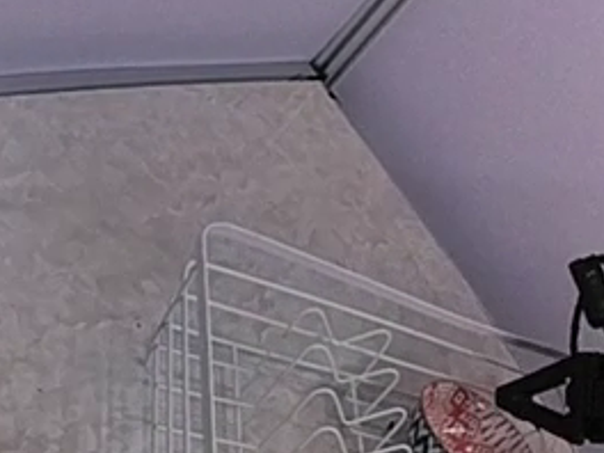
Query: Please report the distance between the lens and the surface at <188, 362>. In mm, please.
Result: Roughly 570 mm
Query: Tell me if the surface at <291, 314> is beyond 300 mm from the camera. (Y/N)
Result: Y
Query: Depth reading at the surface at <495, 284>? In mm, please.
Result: Roughly 939 mm
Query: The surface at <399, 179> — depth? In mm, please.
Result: Roughly 1003 mm
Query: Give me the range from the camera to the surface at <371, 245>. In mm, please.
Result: Roughly 812 mm
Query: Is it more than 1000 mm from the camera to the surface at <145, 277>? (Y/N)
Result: N
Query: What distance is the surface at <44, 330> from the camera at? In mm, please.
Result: Roughly 513 mm
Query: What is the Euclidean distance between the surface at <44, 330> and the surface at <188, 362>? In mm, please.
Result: Roughly 110 mm
